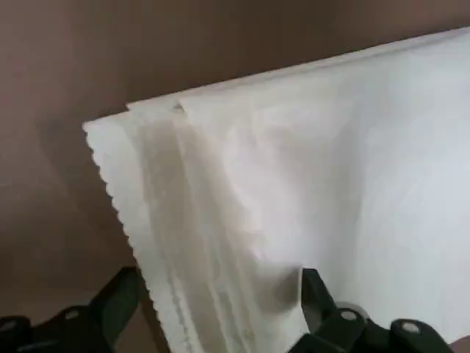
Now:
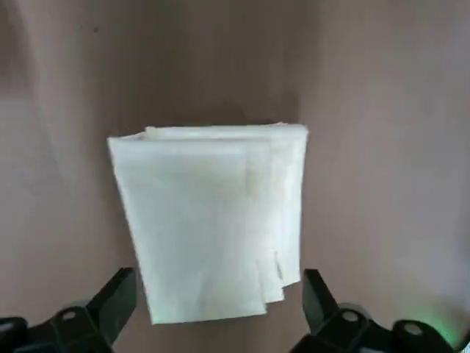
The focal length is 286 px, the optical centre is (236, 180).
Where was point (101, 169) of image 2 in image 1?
[84, 175]
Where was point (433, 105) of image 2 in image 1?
out of view
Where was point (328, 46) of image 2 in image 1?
out of view
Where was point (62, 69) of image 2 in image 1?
out of view
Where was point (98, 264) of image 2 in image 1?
out of view
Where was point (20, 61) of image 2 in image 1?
out of view
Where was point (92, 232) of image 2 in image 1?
hidden
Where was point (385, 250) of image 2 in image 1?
out of view
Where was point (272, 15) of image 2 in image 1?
out of view
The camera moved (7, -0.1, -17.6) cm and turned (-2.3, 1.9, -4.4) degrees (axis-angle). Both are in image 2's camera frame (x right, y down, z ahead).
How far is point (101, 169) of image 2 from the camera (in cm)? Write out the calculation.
In image 1: (84, 175)
Lens distortion: small
Without the rotation = (84, 175) rotated by (2.3, -1.9, 4.4) degrees = (73, 151)
Disparity in x = 73 − 101 = -28 px
Pixels from centre = 73 − 236 = -163 px
Depth = (focal length × move right − pixels from centre × move ahead) ÷ disparity = (286 × 7 − (-163) × (-17.6)) ÷ (-28) = (2002 − 2868.8) ÷ (-28) = -866.8 ÷ (-28) = 31.0 cm
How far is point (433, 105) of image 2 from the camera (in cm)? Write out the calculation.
In image 1: out of view, so can't triangulate
Depth by eye ≈ 42.7 cm
